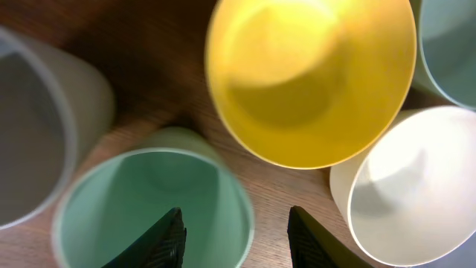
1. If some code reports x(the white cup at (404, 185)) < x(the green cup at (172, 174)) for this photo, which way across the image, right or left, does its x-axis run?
left
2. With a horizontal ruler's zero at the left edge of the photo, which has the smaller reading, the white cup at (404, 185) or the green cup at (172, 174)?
the green cup
